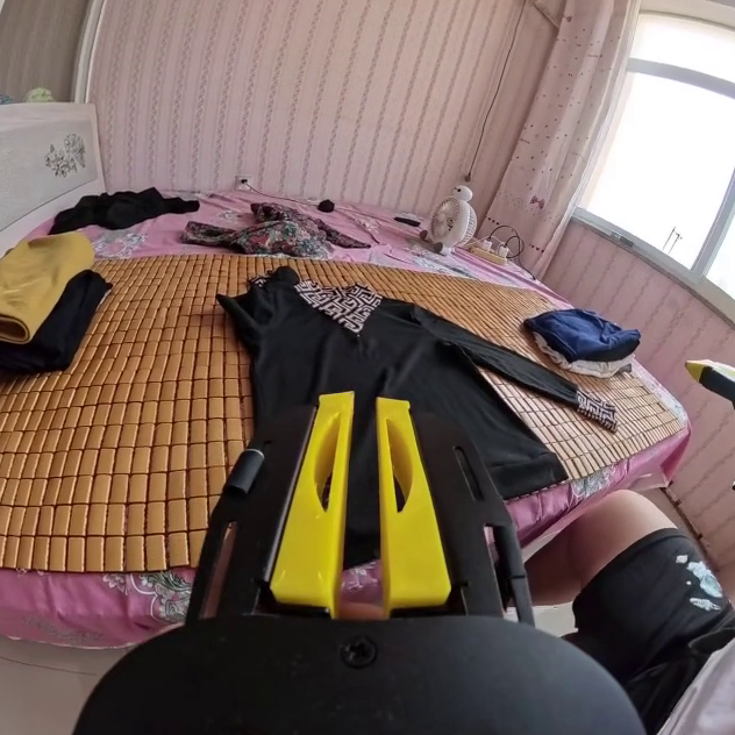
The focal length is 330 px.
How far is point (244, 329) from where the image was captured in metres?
0.626

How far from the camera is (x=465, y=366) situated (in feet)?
2.345

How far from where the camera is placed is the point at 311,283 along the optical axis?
870 millimetres

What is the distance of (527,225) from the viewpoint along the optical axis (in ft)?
7.118

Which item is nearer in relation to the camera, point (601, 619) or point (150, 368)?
point (601, 619)

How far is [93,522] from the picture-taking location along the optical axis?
281 millimetres

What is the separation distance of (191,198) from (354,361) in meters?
1.633

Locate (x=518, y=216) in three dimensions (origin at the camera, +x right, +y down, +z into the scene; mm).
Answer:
(1150, -1180, 2244)

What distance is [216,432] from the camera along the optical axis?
0.439 meters

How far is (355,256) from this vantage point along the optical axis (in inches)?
47.56

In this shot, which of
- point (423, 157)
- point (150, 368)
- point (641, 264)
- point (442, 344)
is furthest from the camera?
point (423, 157)

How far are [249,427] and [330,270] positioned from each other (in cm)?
69.5

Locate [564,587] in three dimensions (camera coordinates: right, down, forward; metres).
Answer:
(0.392, 0.427, 0.481)

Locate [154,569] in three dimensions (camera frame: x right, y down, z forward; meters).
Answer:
(-0.236, 0.214, 0.269)

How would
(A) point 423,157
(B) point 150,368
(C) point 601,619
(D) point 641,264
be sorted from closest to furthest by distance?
(C) point 601,619 < (B) point 150,368 < (D) point 641,264 < (A) point 423,157

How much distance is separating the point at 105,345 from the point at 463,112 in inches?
100.53

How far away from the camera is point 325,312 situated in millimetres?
773

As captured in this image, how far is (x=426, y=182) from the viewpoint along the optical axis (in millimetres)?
2240

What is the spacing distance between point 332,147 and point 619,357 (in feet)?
6.571

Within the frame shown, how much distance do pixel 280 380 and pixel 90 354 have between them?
393 millimetres

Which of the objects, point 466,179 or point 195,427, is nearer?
point 195,427

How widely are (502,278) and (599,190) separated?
1.425m

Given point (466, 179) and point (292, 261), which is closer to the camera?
point (292, 261)
